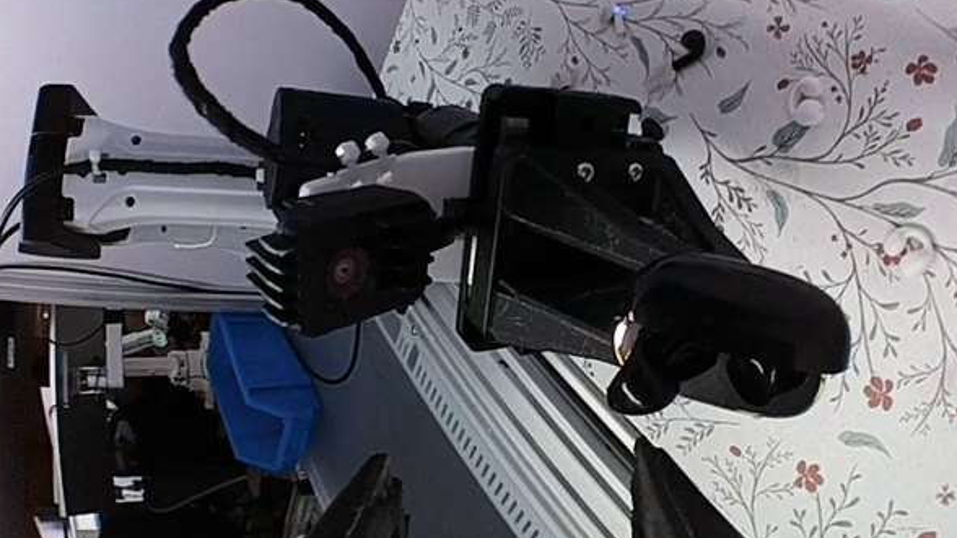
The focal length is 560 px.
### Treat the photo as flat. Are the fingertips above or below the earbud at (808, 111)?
below

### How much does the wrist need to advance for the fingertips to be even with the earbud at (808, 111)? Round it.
20cm

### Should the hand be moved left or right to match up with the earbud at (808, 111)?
right

